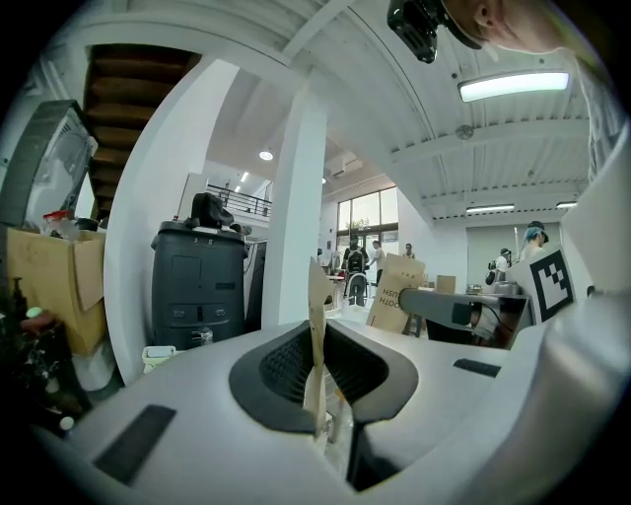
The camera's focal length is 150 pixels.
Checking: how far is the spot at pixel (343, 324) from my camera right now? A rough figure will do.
Approximately 9 centimetres
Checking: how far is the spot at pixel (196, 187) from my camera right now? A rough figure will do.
Approximately 151 centimetres
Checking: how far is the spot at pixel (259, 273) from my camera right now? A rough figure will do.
Approximately 119 centimetres
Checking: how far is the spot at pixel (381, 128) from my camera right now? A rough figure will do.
Approximately 148 centimetres
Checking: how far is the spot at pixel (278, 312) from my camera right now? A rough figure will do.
Approximately 66 centimetres
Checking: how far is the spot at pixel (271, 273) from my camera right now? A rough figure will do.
Approximately 77 centimetres
